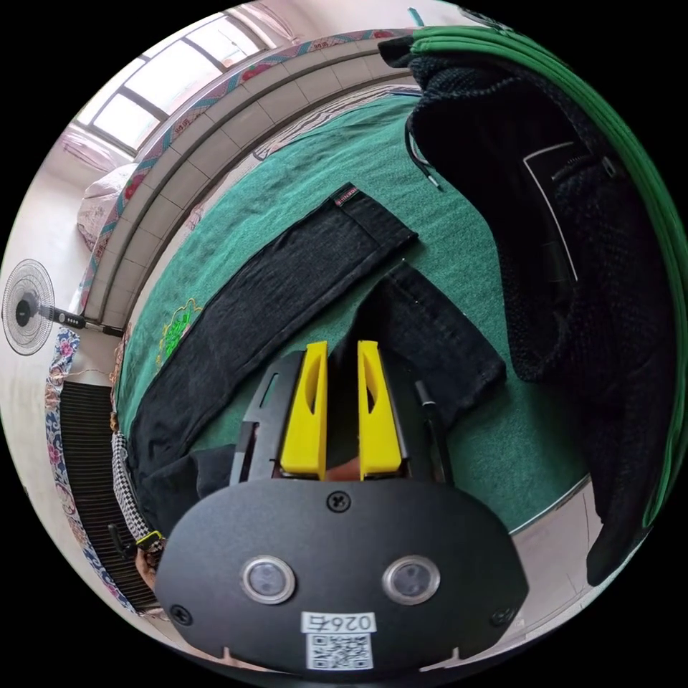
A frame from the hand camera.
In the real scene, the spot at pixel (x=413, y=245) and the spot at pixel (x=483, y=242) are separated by 0.079 meters, point to point.
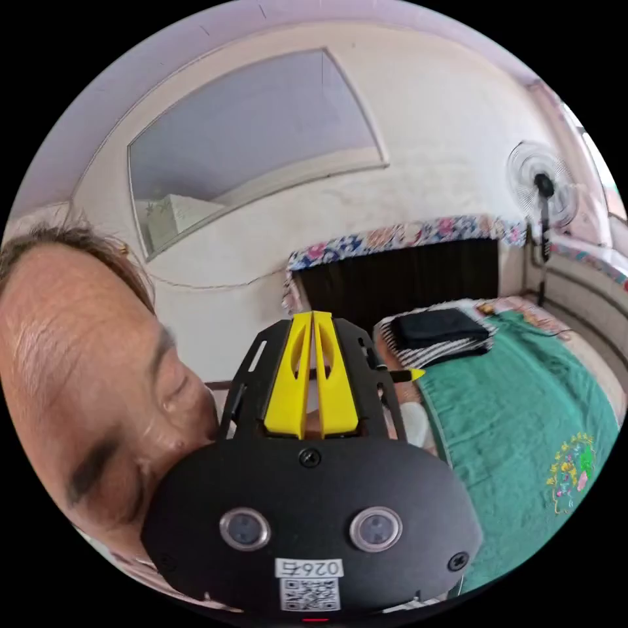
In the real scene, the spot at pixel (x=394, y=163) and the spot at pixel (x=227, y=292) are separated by 1.452 meters, point to point.
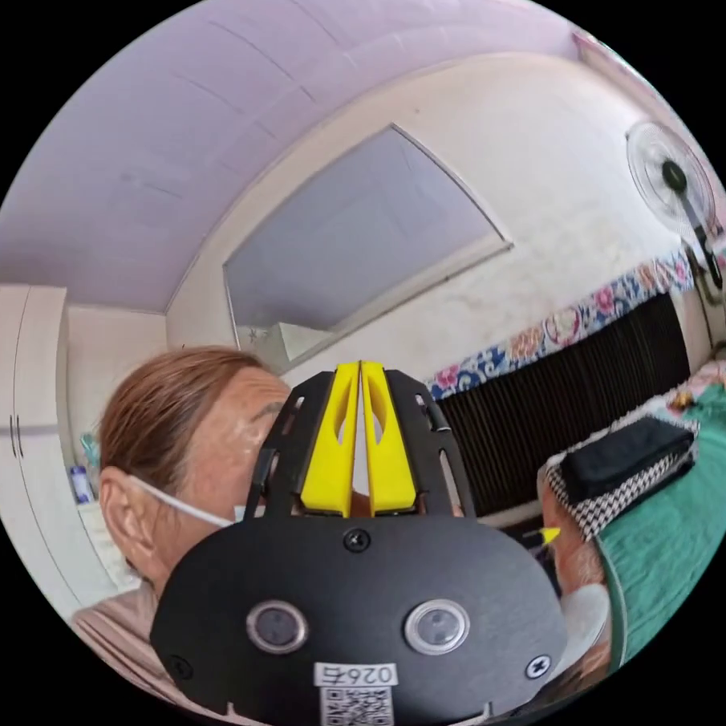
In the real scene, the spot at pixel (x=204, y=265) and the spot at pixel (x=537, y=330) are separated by 3.127 meters, point to point.
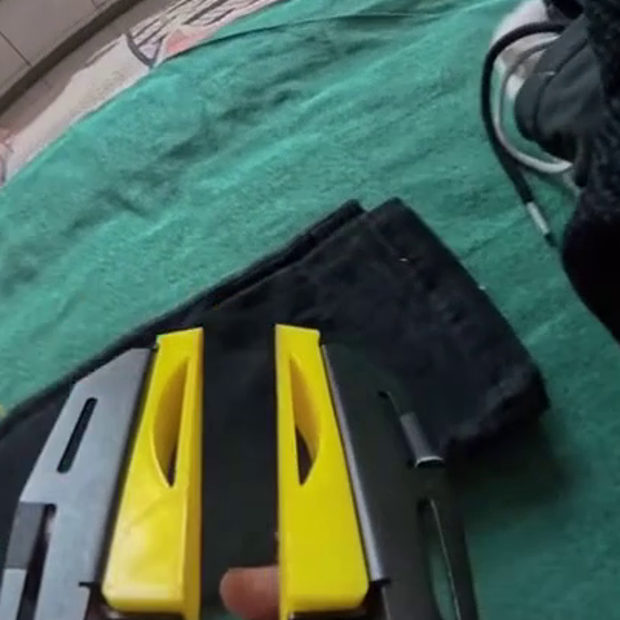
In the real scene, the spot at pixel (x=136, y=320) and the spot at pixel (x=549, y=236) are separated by 0.279 meters, point to point.
